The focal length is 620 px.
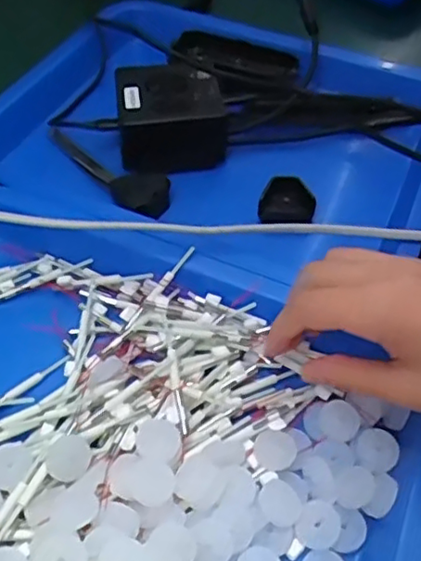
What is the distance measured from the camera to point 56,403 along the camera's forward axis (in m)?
0.331

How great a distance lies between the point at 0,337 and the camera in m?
0.370

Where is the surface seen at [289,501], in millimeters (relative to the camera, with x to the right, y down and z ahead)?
(38, 104, 300)

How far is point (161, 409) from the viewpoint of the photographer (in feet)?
1.046

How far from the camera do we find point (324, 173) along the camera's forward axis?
1.580 ft

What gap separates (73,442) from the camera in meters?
0.306

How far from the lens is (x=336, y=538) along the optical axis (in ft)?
0.975

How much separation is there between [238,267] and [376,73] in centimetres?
24.8

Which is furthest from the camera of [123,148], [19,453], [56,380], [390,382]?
[123,148]

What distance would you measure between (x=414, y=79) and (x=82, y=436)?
38.7 centimetres

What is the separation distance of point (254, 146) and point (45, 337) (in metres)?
0.219

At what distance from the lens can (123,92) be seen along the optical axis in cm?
44.4

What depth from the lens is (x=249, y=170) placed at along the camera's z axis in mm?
477

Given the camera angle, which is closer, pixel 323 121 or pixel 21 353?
pixel 21 353

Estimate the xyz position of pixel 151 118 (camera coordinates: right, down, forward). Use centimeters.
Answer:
(-4.1, -11.2, 42.5)

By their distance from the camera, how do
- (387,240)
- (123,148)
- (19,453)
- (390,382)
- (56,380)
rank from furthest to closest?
(123,148) > (387,240) > (56,380) > (19,453) > (390,382)

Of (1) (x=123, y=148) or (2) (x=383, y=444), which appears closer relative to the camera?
(2) (x=383, y=444)

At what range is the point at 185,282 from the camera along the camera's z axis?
0.368 m

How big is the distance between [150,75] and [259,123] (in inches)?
3.60

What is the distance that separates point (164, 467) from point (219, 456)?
0.027 metres

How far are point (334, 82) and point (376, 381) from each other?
0.314 m

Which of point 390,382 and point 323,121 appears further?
point 323,121

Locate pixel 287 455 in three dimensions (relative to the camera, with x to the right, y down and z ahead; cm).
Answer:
(3.9, 8.7, 31.3)
